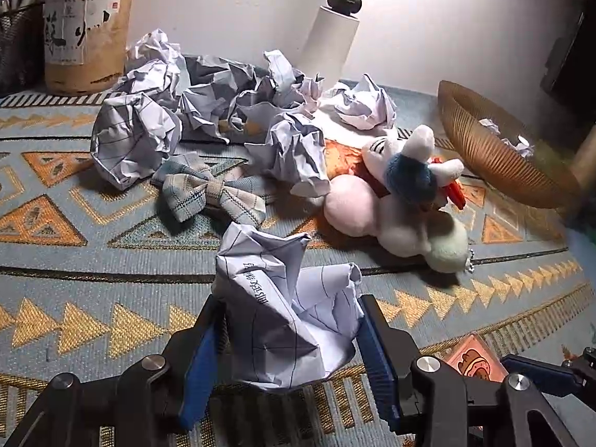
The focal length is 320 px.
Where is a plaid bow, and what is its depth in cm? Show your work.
Position in the image: (187, 179)
Opposite edges: (160, 185), (262, 191)
Size in pixels = sqrt((262 - 160)^2 + (191 - 185)^2) = 102 px
True size ≈ 6.6 cm
Distance from the camera = focal length * true size / size in pixels = 320 * 6.6 / 102 = 20.7 cm
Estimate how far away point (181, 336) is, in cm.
9.1
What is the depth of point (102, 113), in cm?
16.8
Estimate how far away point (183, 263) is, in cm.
16.5
